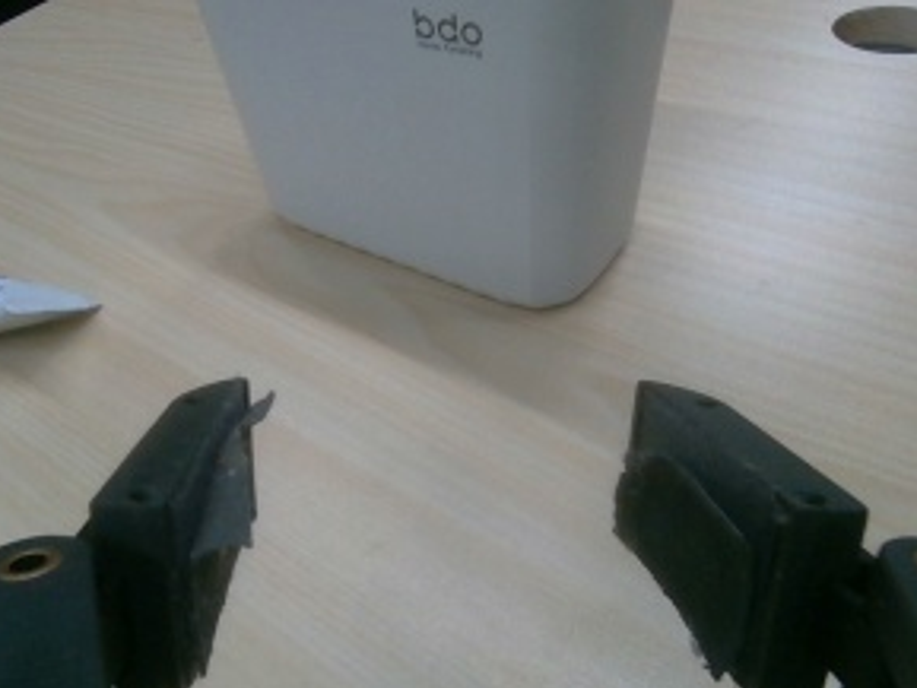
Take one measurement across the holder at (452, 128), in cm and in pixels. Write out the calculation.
Actual size ≈ 14.0 cm
Opposite edges: (255, 153), (645, 153)
Apparent size = 645 − 255 = 390 px
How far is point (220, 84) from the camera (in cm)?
39.2
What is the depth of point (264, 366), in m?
0.241
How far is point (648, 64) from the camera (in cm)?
19.5
